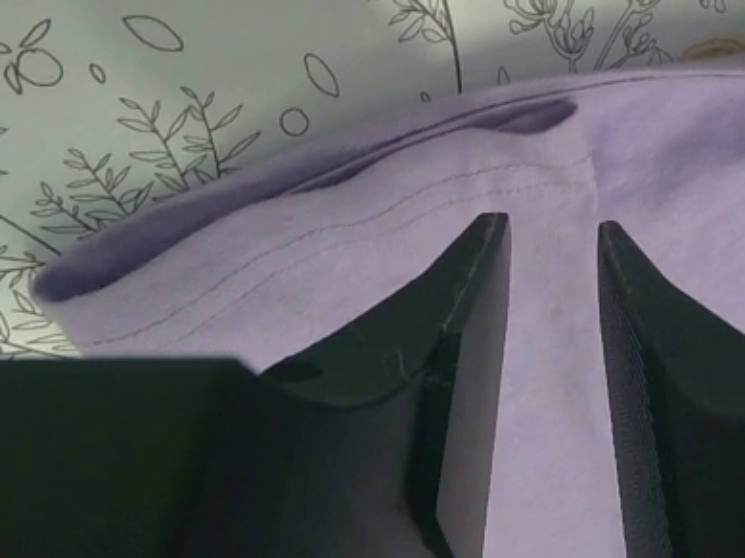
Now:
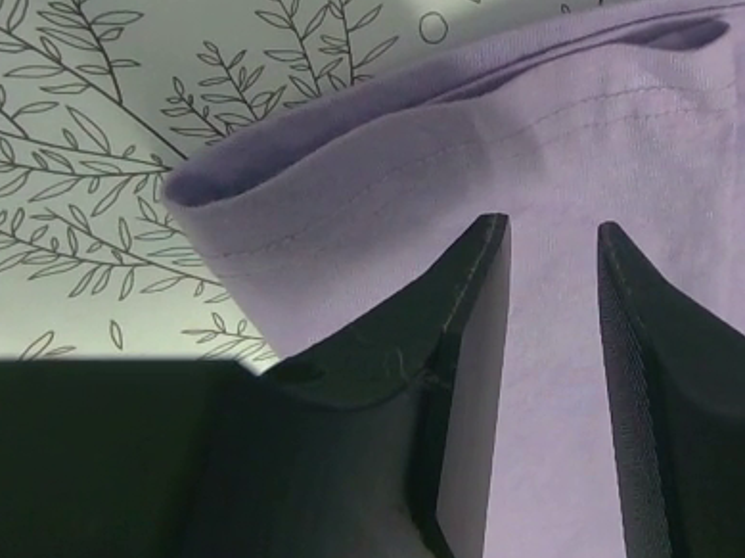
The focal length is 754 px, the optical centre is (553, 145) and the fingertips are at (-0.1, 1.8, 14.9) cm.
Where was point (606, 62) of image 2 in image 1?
[462, 145]
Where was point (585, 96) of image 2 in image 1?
[446, 176]
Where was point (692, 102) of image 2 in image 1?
[550, 177]
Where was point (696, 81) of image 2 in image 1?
[550, 158]
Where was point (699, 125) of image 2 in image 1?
[561, 197]
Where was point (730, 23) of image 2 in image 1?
[578, 104]
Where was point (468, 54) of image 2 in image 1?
[331, 143]
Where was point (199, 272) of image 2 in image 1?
[80, 355]
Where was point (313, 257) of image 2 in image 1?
[183, 340]
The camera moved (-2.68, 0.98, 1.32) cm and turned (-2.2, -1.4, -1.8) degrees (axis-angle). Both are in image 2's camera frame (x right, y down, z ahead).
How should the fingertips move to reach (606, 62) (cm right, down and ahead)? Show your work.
Match in image 1: (462, 145)
Lens distortion: small
Corrected for the turn = (462, 145) rotated by (2.2, 1.4, 1.8) degrees = (481, 114)
Parallax in x = 481 - 606 = -125 px
Pixels from centre = 481 - 553 = -72 px
Depth = (focal length * move right - pixels from centre * move ahead) / parallax = (754 * (-2.68) - (-72) * 1.32) / (-125) = (-2020.72 - (-95.04)) / (-125) = -1925.68 / (-125) = 15.4 cm
Right of the camera = (x - centre x) * depth / focal length = (606 - 553) * 15.4 / 754 = 1.1 cm
Down from the camera = (y - centre y) * depth / focal length = (62 - 145) * 15.4 / 754 = -1.7 cm
Offset = (right, down, depth) - fingertips = (1.1, -1.7, 15.4) - (-0.1, 1.8, 14.9) = (1.2, -3.5, 0.5) cm
If I closed now, would that point be between the fingertips? no
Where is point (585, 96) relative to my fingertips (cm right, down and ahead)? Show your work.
Match in image 1: (446, 176)
Lens distortion: small
Corrected for the turn = (446, 176) rotated by (2.2, 1.4, 1.8) degrees = (464, 144)
Parallax in x = 464 - 585 = -121 px
Pixels from centre = 464 - 553 = -89 px
Depth = (focal length * move right - pixels from centre * move ahead) / parallax = (754 * (-2.68) - (-89) * 1.32) / (-121) = (-2020.72 - (-117.48)) / (-121) = -1903.24 / (-121) = 15.7 cm
Right of the camera = (x - centre x) * depth / focal length = (585 - 553) * 15.7 / 754 = 0.7 cm
Down from the camera = (y - centre y) * depth / focal length = (96 - 145) * 15.7 / 754 = -1.0 cm
Offset = (right, down, depth) - fingertips = (0.7, -1.0, 15.7) - (-0.1, 1.8, 14.9) = (0.8, -2.8, 0.8) cm
If I closed now, would that point be between the fingertips? no
